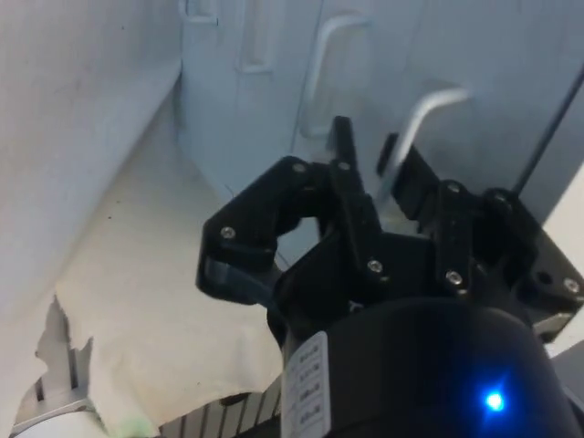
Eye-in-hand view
Looking at this photo, is the surface at (26,170) or the surface at (99,233) farther from where the picture was taken?
Options: the surface at (99,233) | the surface at (26,170)
Answer: the surface at (99,233)
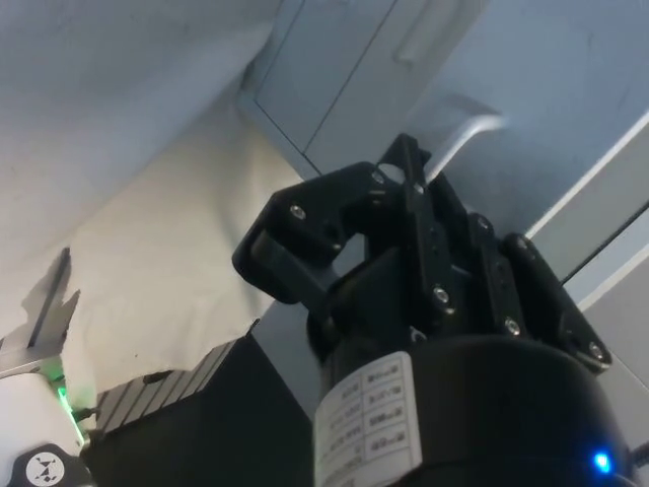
Looking at this photo, is the surface at (97,25) or the surface at (270,441) farther from where the picture was taken?
Options: the surface at (97,25) | the surface at (270,441)
Answer: the surface at (270,441)
